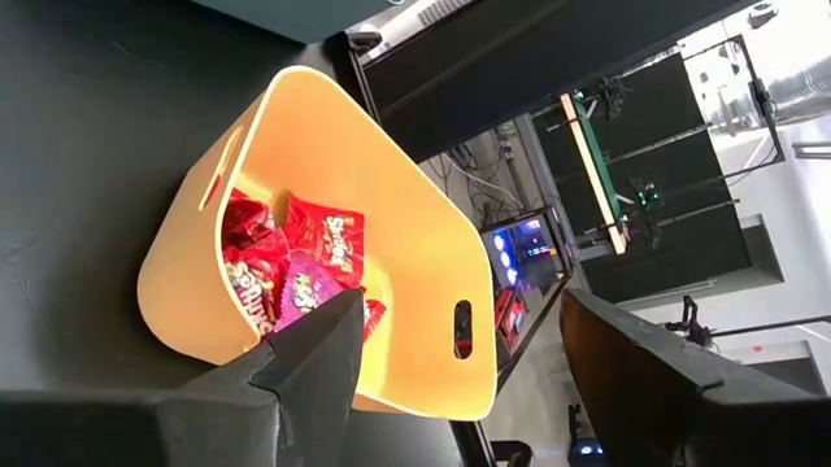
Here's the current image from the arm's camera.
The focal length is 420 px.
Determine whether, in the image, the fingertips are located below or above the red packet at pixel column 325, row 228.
below

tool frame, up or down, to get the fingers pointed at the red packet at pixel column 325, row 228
down

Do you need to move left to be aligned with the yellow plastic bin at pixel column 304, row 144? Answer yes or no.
yes

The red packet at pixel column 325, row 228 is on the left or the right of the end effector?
left

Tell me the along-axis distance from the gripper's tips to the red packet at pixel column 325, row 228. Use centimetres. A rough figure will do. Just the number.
24

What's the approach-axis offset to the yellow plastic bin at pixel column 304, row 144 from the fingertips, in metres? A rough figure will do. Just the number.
0.24

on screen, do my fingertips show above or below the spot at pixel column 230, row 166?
below

